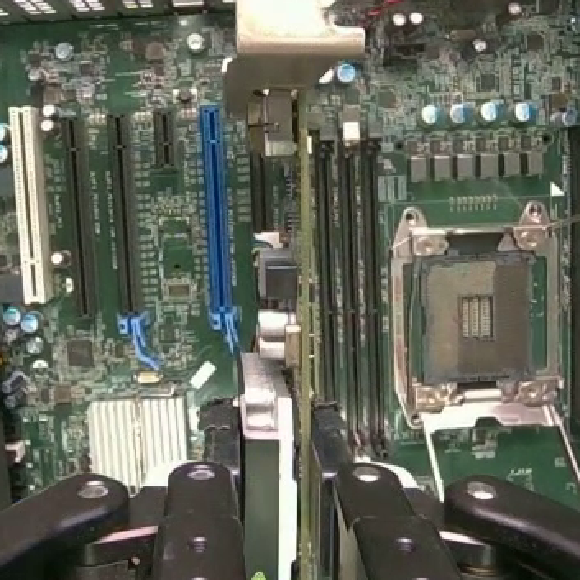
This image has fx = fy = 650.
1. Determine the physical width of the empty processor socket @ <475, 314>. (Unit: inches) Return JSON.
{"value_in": 3.0}
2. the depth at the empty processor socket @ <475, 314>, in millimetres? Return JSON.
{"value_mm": 294}
